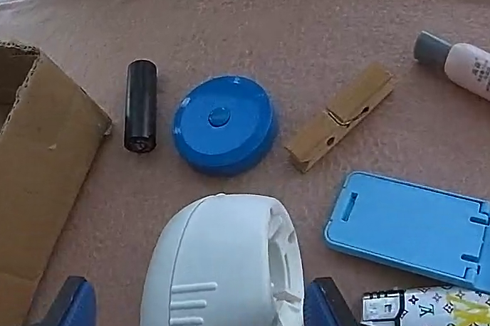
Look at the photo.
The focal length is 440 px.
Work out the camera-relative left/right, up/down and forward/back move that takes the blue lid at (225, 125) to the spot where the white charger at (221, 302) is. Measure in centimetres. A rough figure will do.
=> left by 1 centimetre, down by 6 centimetres, back by 7 centimetres
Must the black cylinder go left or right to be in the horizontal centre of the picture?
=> right
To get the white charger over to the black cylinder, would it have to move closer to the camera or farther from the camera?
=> farther
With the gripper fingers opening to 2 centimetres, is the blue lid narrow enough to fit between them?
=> nope
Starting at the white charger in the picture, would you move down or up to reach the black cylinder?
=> up
